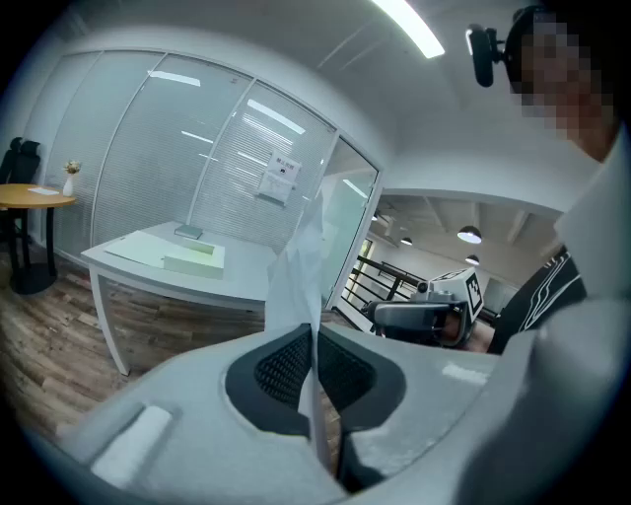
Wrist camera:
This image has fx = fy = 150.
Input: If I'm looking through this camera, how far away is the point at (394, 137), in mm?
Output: 1969 mm
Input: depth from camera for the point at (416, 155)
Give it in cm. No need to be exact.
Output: 174 cm
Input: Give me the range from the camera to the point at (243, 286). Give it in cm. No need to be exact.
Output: 58 cm
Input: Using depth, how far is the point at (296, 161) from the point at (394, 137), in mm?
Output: 1906 mm
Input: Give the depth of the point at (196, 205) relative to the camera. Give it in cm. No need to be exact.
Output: 111 cm
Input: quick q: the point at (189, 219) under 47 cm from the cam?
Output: No
